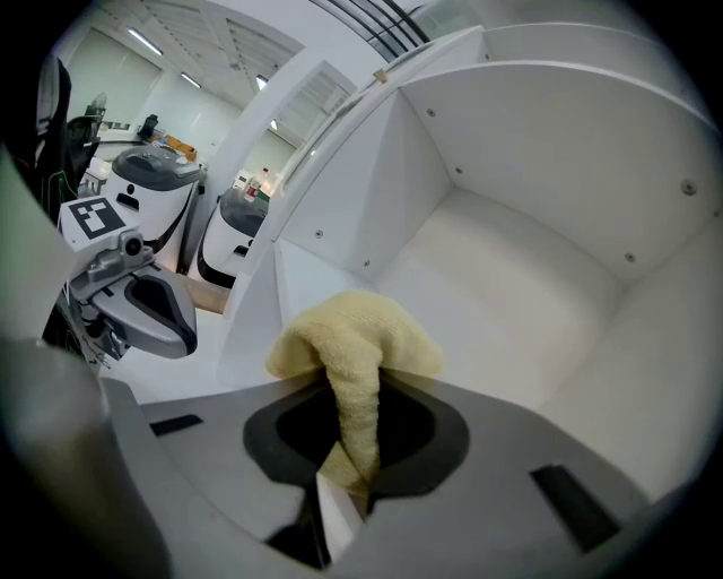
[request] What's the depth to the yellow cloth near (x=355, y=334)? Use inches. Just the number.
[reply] 3.2
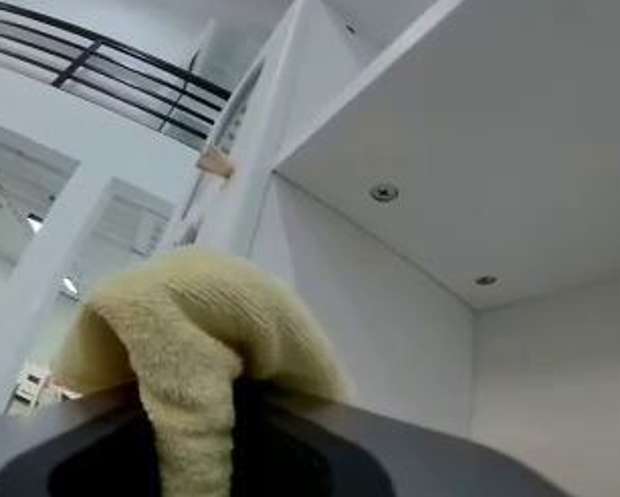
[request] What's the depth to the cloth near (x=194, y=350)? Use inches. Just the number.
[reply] 2.9
